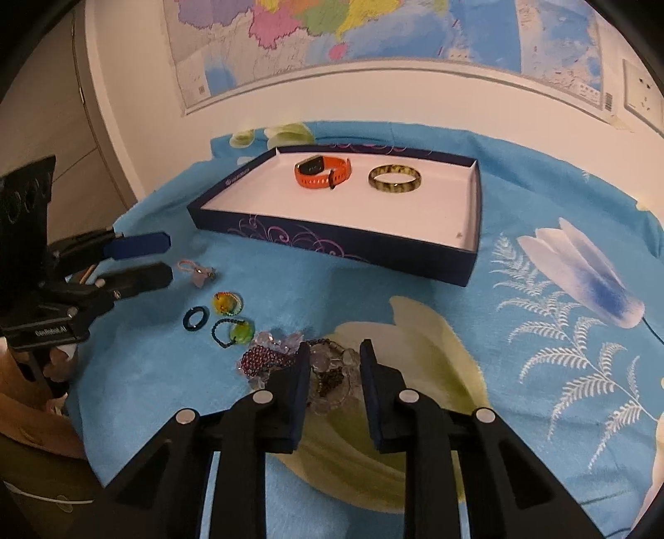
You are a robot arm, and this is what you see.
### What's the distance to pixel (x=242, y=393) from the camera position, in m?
I'd estimate 0.134 meters.

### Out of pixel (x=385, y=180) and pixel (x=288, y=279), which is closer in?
That would be pixel (x=288, y=279).

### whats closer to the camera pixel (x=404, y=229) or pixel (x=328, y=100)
Pixel (x=404, y=229), by the look of it.

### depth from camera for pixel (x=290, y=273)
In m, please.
Depth: 0.196 meters.

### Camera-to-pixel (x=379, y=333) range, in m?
Maybe 0.150 meters.

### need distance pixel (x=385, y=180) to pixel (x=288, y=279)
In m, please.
About 0.175 meters, straight-line.

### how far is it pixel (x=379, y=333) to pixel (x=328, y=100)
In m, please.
0.408 meters

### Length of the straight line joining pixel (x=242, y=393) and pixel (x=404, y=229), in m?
That's roughly 0.179 meters.

